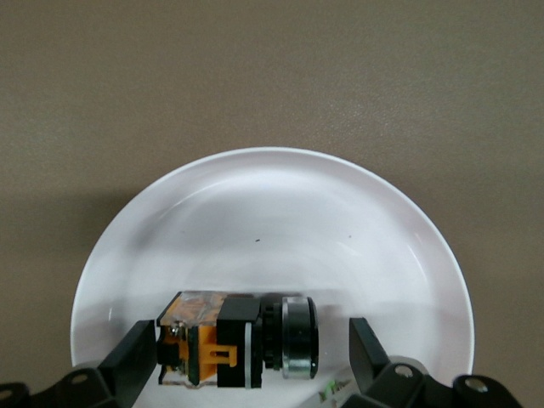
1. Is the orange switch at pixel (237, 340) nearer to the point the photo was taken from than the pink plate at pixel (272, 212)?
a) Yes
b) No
a) Yes
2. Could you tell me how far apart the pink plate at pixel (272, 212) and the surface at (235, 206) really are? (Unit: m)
0.018 meters
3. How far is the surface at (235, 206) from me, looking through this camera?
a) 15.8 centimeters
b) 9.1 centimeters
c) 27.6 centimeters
a) 15.8 centimeters
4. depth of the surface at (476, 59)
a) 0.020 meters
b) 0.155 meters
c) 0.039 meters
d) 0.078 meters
b) 0.155 meters
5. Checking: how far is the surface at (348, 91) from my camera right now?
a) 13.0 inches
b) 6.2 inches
b) 6.2 inches
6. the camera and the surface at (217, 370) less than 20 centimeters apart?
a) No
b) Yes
b) Yes
